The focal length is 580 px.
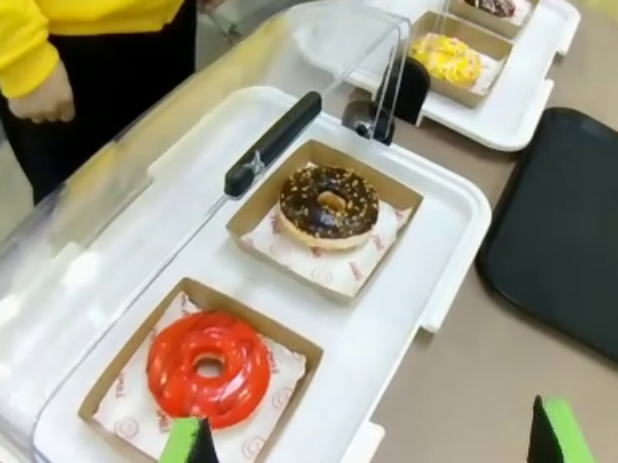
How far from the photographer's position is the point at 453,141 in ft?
2.120

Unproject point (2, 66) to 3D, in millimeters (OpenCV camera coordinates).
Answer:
(-357, -193, 594)

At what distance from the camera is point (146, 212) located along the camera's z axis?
30.8cm

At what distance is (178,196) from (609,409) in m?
0.412

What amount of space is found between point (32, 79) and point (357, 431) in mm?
541

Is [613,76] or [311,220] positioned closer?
[311,220]

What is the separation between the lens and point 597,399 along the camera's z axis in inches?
18.27

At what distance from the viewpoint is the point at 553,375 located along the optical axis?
1.561ft

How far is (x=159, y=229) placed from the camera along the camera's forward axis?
11.99 inches

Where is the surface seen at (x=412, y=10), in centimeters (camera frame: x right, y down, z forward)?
(10.2, -22.2, 54.8)

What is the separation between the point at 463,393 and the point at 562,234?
0.756 ft

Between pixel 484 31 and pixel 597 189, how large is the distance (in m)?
0.271

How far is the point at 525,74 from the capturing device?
0.749 m

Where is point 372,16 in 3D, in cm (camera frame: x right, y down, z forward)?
(5.2, -17.9, 45.9)

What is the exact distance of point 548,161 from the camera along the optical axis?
0.650 metres

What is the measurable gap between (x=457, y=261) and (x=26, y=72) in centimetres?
52.8

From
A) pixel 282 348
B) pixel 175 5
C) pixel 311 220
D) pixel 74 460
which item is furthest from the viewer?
pixel 175 5

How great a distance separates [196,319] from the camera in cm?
42.7

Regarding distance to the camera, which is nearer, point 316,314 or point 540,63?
point 316,314

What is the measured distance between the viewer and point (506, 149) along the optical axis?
2.039 ft

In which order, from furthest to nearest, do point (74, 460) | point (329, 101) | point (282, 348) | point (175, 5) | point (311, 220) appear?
point (175, 5) → point (329, 101) → point (311, 220) → point (282, 348) → point (74, 460)

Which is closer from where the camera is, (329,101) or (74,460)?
(74,460)

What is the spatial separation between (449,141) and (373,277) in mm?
220
